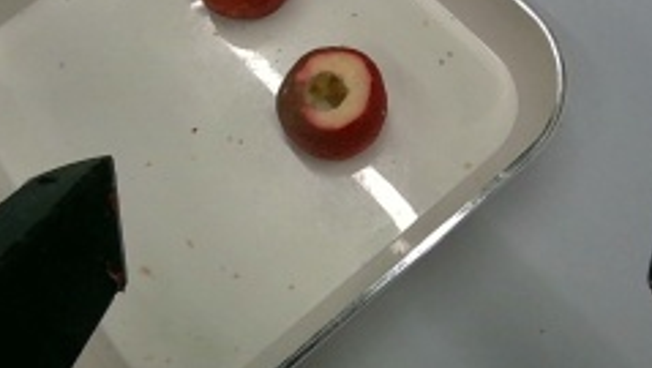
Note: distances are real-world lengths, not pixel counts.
distance between the spot at pixel (x=516, y=273) and the spot at pixel (x=118, y=320): 0.103 metres
distance between the spot at pixel (x=388, y=66) and the spot at pixel (x=544, y=156): 0.049 metres
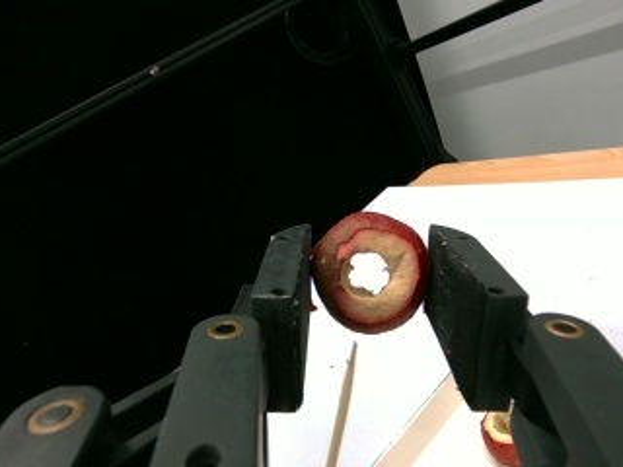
distance between the spot at pixel (x=34, y=98) and the spot at pixel (x=470, y=47): 1.369 metres
distance between the spot at pixel (x=125, y=423) and the spot at pixel (x=505, y=88): 1.705 metres
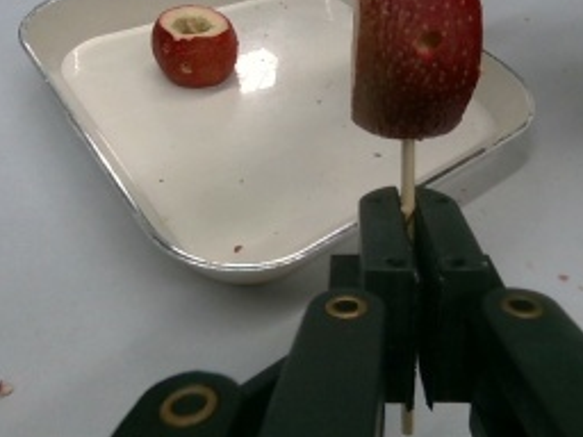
distance between the spot at pixel (x=547, y=290) and the spot at pixel (x=194, y=324): 0.105 metres
distance between the spot at pixel (x=424, y=256) and the spot at pixel (x=174, y=215): 0.093 metres
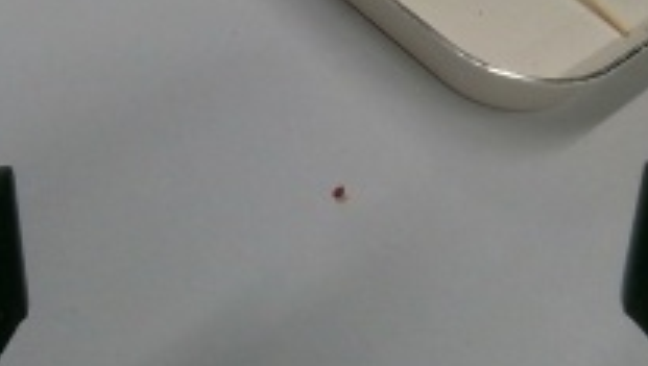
distance between the spot at pixel (x=167, y=183) and the spot at pixel (x=186, y=179): 0.005 metres
distance between the spot at pixel (x=226, y=42) and the spot at pixel (x=104, y=4): 0.039 metres
